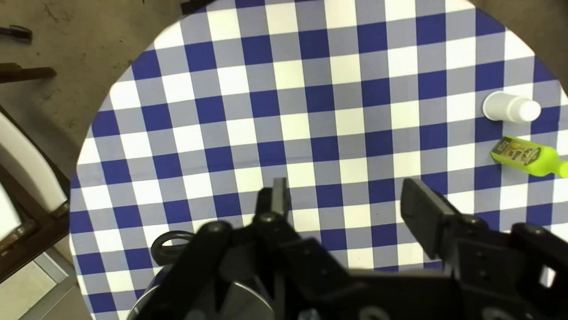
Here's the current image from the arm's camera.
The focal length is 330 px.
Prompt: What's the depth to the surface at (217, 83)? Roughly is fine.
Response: 505 mm

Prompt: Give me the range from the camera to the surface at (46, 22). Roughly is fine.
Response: 1092 mm

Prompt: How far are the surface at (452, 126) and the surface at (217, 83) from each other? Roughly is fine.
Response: 379 mm

